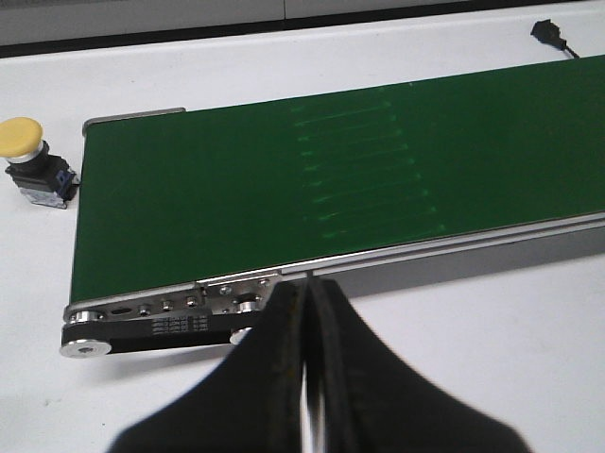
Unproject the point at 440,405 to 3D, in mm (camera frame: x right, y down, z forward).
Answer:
(18, 27, 62)

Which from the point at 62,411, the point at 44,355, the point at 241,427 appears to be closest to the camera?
the point at 241,427

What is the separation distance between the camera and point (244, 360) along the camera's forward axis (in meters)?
0.075

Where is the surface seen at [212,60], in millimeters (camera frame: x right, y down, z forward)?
(-100, -159, 511)

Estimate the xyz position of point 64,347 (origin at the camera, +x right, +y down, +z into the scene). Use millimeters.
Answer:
(-136, 81, 267)

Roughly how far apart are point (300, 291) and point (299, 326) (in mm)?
16

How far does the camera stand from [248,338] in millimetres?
83

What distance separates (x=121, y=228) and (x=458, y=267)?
255 millimetres

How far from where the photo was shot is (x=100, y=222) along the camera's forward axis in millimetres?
313

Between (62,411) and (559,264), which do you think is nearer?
(62,411)

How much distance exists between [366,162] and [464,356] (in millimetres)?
156

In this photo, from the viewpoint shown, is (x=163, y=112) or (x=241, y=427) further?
(x=163, y=112)

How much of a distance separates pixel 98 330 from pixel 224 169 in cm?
13.5

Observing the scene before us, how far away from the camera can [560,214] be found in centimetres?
31.7

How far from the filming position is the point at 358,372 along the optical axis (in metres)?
0.070

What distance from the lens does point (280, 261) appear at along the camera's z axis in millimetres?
296

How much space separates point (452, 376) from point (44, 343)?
11.43 inches

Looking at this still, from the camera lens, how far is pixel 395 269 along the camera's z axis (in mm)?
371

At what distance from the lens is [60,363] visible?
329 mm

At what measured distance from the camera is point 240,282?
0.292 m

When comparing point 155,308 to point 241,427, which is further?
point 155,308

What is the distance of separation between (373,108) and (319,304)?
0.978ft

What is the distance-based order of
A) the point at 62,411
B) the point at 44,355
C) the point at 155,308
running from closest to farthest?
the point at 155,308 → the point at 62,411 → the point at 44,355
